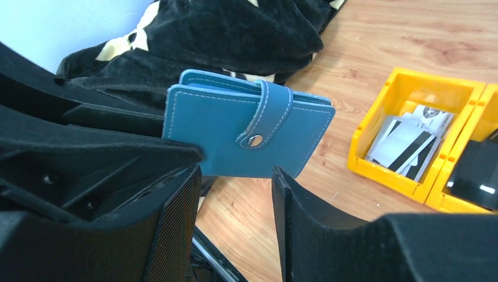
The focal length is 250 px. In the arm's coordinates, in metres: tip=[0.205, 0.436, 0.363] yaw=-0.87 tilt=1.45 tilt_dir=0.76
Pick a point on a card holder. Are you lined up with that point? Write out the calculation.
Card holder: at (256, 123)
Going straight down, the gripper lands at: (344, 253)
Error right in the picture ~ 0.021 m, ignoring height (the point only appears left of the landing spot because of the viewpoint)
Error up in the picture ~ 0.020 m
Picture right, in the arm's axes = (cos(yaw), sin(yaw)) = (cos(-0.87), sin(-0.87)) = (0.645, -0.764)
Picture up, in the arm's axes = (-sin(yaw), cos(yaw)) = (0.764, 0.645)
Move = error right * picture right + error up * picture up = 0.021 * (0.645, -0.764) + 0.020 * (0.764, 0.645) = (0.029, -0.003) m
Target = tip + move = (0.205, 0.436) + (0.029, -0.003) = (0.234, 0.433) m
Length of the move = sqrt(0.029**2 + (-0.003)**2) = 0.029 m
Lined up (within 0.02 m)? 0.029 >= 0.02, so no
